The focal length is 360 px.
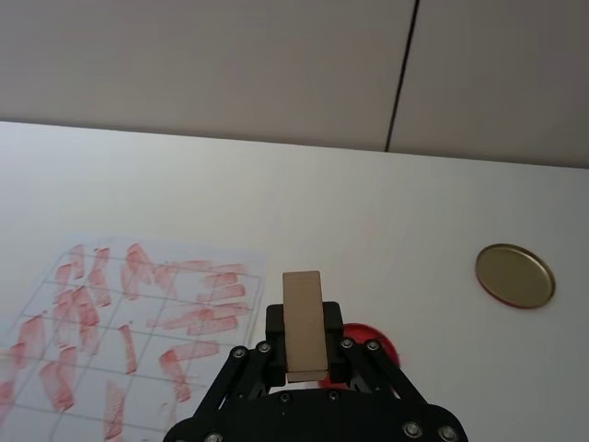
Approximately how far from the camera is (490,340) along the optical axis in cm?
28.5

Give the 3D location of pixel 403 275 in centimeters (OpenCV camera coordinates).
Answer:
(9.9, 4.8, 32.1)

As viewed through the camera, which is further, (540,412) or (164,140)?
(164,140)

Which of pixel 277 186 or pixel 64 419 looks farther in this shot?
pixel 277 186

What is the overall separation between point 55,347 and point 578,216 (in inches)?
19.20

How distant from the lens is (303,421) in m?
0.107

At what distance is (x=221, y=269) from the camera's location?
0.329 m

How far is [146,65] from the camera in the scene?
383 millimetres

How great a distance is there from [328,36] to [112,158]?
0.894 feet

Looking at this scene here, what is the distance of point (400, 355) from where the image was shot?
0.918 ft

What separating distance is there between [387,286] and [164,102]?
317 mm

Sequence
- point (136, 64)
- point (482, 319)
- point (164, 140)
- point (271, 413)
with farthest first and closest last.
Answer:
point (164, 140), point (136, 64), point (482, 319), point (271, 413)

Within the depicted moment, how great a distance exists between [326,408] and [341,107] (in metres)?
0.327

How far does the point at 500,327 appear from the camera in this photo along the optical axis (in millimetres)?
291

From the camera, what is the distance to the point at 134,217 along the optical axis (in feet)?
1.197

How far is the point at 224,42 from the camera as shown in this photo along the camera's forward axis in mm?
350

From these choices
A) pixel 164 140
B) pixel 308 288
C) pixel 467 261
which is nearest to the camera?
pixel 308 288

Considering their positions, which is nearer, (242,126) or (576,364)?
(576,364)

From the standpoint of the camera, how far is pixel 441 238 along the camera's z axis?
13.50 inches

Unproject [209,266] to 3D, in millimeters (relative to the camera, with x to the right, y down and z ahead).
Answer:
(-75, 41, 331)

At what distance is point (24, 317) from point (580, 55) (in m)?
0.523

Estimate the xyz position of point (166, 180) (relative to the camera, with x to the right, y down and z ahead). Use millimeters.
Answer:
(-137, -45, 394)

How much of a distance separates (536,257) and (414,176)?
5.36 inches
